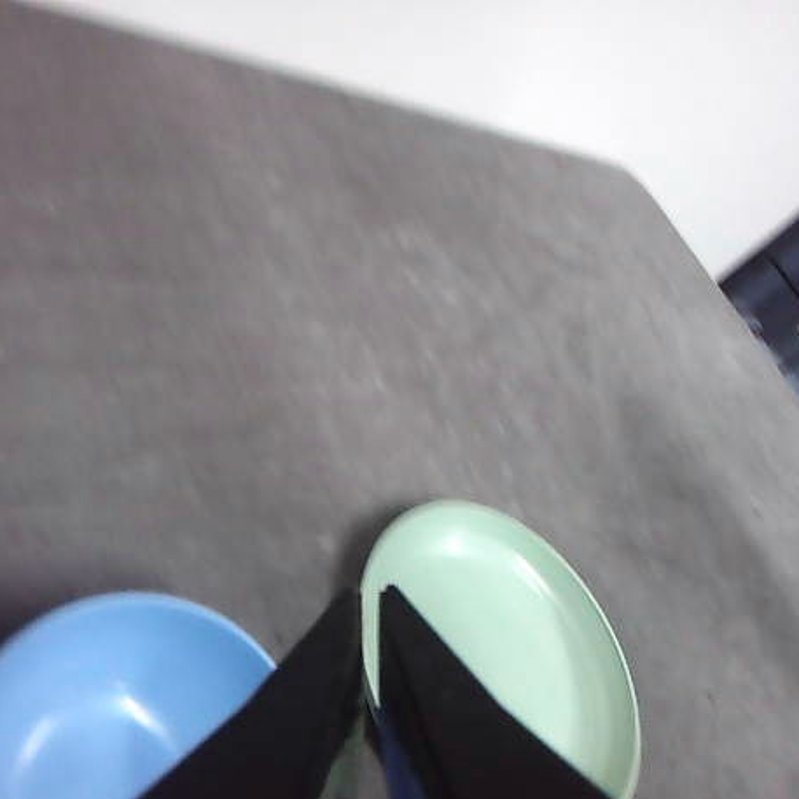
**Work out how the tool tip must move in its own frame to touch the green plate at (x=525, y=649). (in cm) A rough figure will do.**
right: 9 cm, down: 23 cm and forward: 30 cm

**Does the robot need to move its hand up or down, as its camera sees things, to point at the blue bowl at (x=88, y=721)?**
down

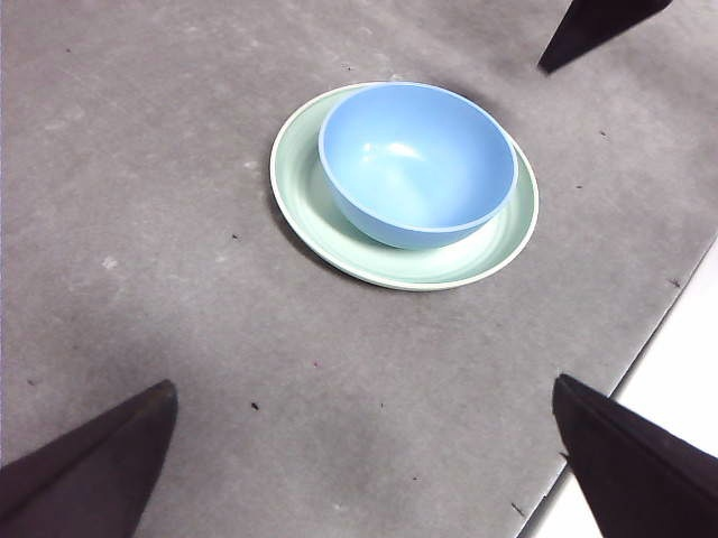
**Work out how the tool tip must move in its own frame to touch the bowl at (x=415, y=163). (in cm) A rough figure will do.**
right: 4 cm, up: 1 cm and forward: 30 cm

